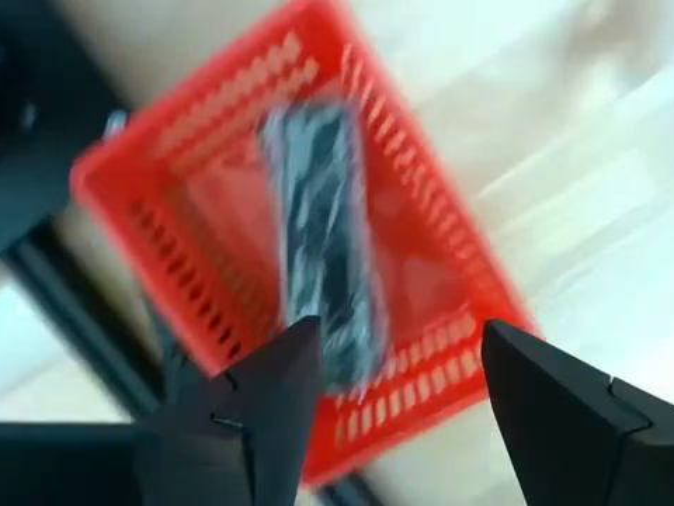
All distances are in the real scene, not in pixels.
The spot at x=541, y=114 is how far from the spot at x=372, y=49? 79 millimetres
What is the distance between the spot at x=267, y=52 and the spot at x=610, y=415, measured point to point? 138 millimetres
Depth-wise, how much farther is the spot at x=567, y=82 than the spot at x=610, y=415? 131 millimetres
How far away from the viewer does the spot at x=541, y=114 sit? 195 millimetres
